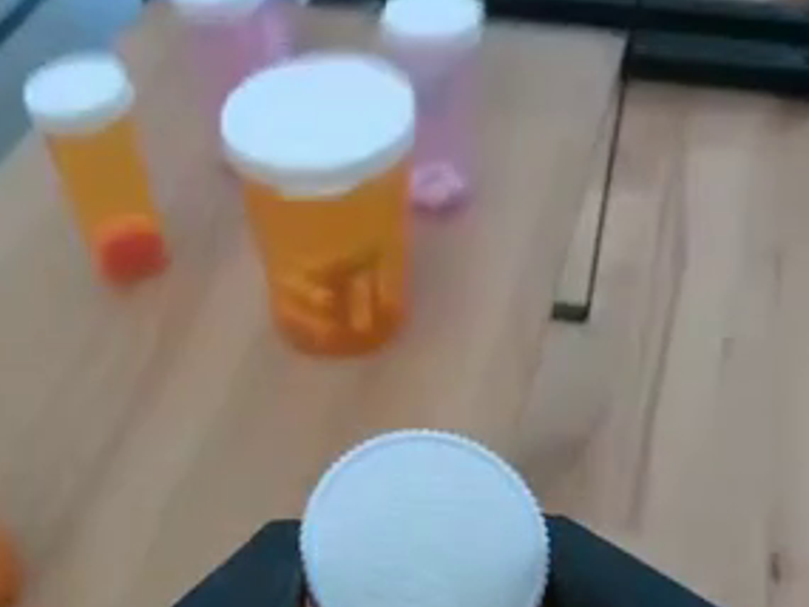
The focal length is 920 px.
Side to side, the width of the slim orange bottle at (x=75, y=95) is about 2.3cm.
From the lens, the slim orange bottle at (x=75, y=95) is about 23.6cm away.
